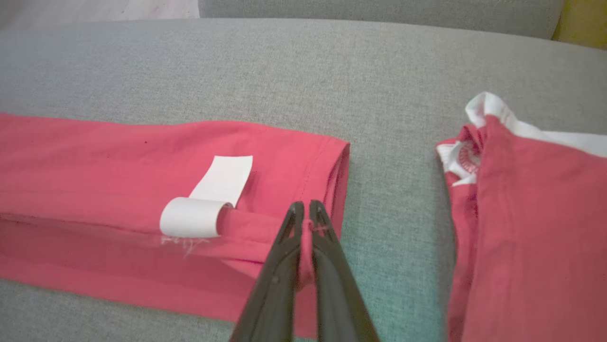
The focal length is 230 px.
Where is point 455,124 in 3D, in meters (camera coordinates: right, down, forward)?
(0.110, -0.048, 0.168)

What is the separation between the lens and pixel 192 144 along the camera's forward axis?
0.160 metres

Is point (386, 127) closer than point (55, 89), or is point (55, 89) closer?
point (386, 127)

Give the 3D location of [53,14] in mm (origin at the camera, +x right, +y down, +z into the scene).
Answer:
(-1189, -833, 1009)

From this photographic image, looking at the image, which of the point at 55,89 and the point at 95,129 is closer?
the point at 95,129

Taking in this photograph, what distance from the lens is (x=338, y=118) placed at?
6.98 inches

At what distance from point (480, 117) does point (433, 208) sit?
2.27 inches

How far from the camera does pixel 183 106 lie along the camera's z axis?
0.647 ft

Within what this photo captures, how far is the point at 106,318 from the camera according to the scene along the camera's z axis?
0.146 m

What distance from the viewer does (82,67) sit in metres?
0.242

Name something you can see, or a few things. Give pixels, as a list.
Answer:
- white label (208, 200)

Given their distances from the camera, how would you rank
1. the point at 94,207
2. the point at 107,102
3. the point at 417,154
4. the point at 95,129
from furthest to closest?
the point at 107,102
the point at 95,129
the point at 417,154
the point at 94,207

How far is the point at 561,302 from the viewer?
9.7 centimetres

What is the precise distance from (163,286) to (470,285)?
6.62 inches

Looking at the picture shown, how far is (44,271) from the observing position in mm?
155

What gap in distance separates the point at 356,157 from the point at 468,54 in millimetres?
152

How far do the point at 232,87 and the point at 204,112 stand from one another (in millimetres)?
33

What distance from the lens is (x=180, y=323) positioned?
0.141m
